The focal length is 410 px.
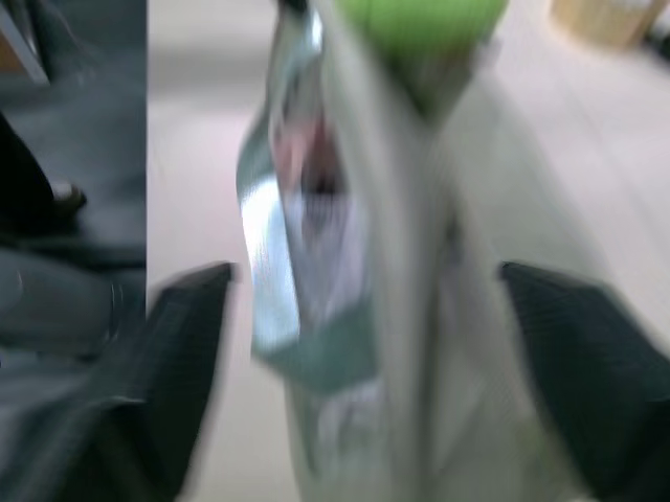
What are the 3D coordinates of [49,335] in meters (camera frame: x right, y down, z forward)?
(-0.278, 0.084, 0.406)

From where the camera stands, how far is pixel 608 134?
0.40 metres

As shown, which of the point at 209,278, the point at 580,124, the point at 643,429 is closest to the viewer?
the point at 643,429

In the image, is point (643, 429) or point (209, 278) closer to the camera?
point (643, 429)

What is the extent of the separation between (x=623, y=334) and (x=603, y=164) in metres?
0.38

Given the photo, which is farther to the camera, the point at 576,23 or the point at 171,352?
the point at 576,23

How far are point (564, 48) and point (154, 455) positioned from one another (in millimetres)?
545

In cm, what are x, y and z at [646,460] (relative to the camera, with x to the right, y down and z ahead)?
(4.8, 3.2, 6.2)

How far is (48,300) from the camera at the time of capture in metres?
0.40

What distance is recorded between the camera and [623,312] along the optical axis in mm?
78

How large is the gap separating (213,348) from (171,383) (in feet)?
0.06

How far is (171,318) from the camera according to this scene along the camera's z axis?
71 mm

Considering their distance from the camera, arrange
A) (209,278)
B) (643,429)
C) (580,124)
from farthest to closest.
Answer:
(580,124)
(209,278)
(643,429)

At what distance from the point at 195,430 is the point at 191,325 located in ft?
0.07

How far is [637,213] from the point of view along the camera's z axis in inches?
14.00

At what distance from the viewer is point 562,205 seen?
0.35 meters

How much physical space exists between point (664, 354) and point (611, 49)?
523 mm

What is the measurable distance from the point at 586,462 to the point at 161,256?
0.923ft

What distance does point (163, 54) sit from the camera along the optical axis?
0.40m

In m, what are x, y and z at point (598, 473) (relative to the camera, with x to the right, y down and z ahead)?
(0.044, 0.037, 0.067)

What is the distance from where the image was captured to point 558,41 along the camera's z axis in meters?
0.46

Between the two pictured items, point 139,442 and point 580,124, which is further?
point 580,124

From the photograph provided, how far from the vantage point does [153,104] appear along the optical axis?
0.36 metres
